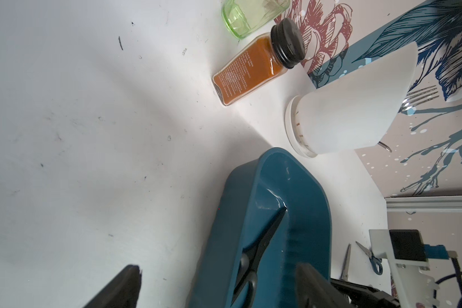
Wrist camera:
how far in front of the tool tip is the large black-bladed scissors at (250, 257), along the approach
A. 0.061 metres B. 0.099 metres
B.
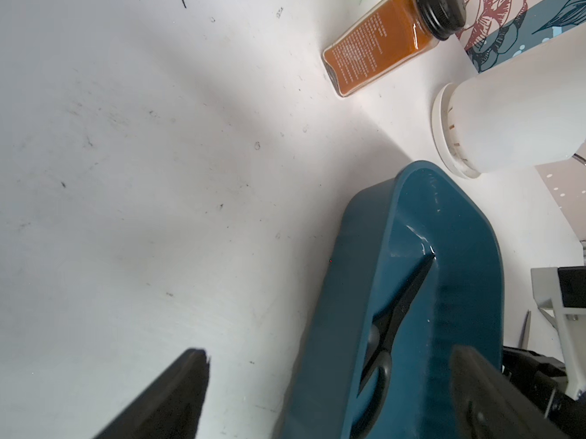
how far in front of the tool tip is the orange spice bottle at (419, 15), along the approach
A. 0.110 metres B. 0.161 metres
B.
